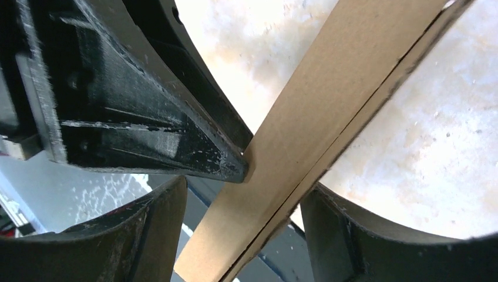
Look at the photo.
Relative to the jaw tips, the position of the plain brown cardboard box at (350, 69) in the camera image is higher.
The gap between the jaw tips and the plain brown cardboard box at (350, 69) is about 8.5cm.
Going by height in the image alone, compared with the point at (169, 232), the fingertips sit higher.
